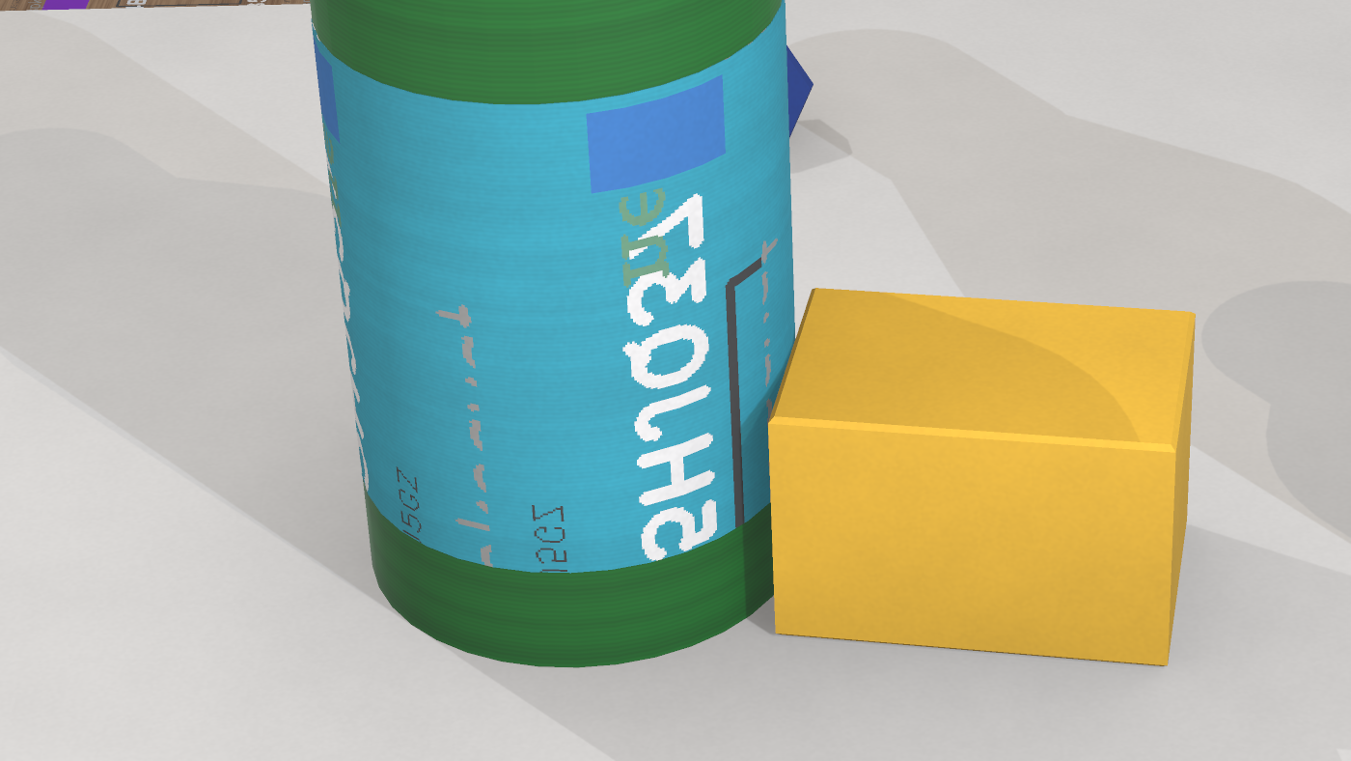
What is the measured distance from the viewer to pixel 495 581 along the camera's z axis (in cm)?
44.0

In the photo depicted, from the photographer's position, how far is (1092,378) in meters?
0.43

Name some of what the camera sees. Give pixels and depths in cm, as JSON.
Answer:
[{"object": "block", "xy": [982, 475], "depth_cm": 42.9}]

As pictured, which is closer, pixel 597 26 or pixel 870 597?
pixel 597 26

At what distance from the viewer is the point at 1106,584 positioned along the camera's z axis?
434 millimetres

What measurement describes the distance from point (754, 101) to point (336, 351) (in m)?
0.12

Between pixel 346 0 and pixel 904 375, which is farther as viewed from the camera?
pixel 904 375

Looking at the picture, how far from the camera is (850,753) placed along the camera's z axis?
1.402 ft

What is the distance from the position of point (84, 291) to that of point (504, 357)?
13.3 centimetres

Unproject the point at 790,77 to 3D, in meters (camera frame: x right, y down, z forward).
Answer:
(0.019, -0.049, 0.556)

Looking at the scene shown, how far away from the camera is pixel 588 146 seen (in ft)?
1.33

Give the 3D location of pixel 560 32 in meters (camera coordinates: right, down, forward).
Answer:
(-0.013, -0.040, 0.397)

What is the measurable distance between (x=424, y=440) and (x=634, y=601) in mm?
34

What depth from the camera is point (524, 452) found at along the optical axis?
0.43 meters

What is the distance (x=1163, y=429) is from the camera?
0.42 meters

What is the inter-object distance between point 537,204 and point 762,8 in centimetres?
3.6

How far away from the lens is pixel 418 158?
0.41 meters

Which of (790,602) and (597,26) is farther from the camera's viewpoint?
(790,602)
